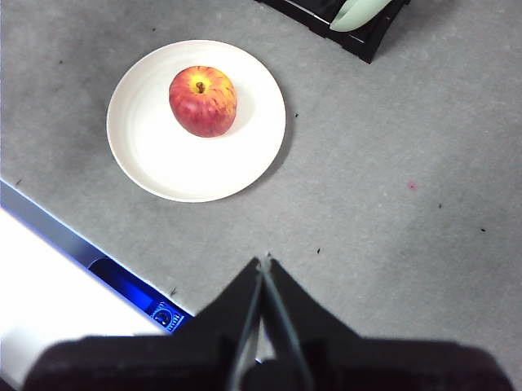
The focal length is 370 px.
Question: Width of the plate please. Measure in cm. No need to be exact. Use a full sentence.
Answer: The plate is approximately 20 centimetres in width.

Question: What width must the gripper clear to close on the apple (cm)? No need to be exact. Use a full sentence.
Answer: For the apple, the width is 7 centimetres.

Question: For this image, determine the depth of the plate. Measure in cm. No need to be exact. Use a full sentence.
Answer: From where the picture was taken, the plate is about 42 centimetres away.

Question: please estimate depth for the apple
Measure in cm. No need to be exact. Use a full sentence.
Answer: From the lens, the apple is about 37 centimetres away.

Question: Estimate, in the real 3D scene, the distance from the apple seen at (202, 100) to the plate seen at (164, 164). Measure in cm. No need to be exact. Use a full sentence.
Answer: The direct distance between the apple and the plate works out to 10 centimetres.

